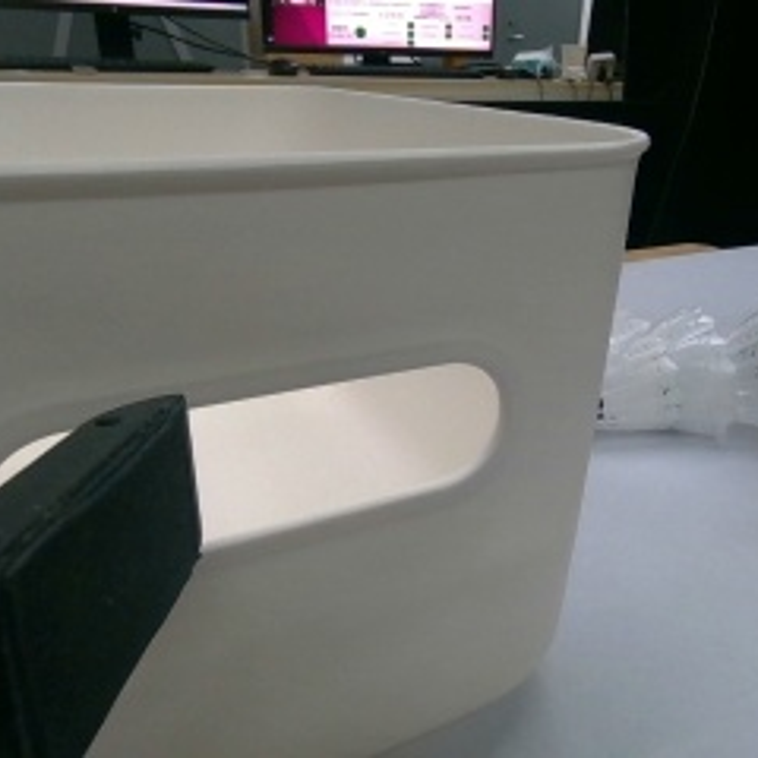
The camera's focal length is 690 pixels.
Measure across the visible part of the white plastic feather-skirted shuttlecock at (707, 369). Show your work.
Actual span ≈ 5.9 cm
Opposite edges: (707, 317), (707, 434)
Apparent span = 434 - 317 = 117 px
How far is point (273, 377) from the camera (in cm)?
11.0
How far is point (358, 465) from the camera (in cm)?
28.2
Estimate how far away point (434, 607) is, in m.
0.154
